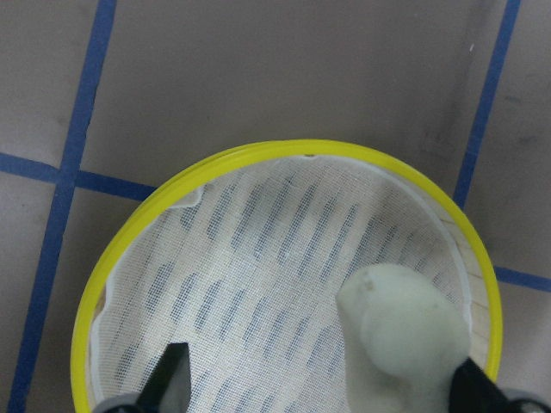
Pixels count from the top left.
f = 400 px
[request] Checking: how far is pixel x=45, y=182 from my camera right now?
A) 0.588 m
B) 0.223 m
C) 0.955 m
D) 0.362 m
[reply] B
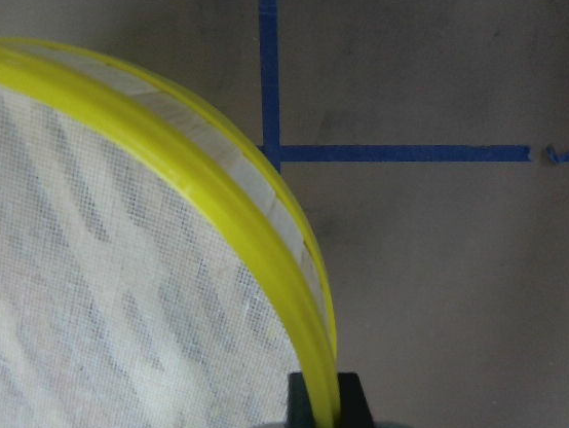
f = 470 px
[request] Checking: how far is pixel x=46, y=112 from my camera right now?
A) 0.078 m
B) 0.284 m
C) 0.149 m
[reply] C
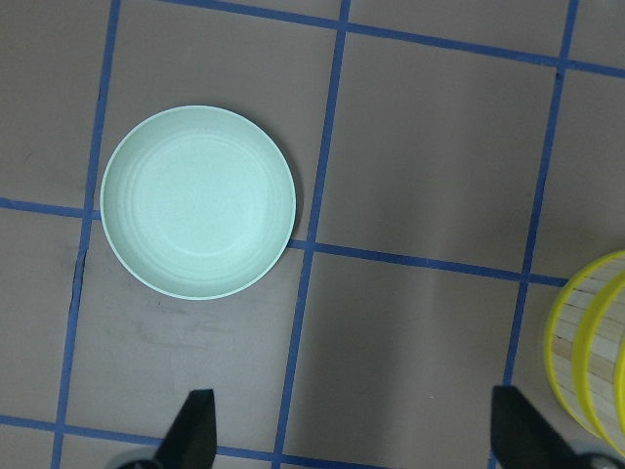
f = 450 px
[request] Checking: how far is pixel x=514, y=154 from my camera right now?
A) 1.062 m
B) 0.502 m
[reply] B
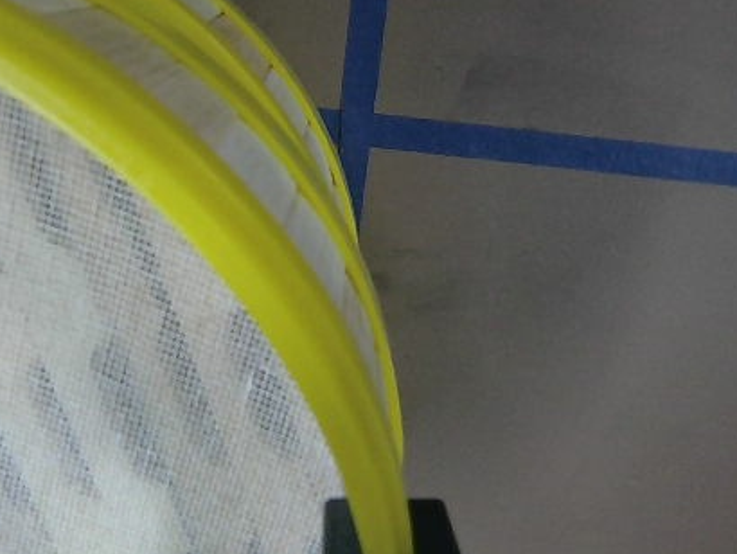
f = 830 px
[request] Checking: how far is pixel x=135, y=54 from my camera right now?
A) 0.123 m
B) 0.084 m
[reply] A
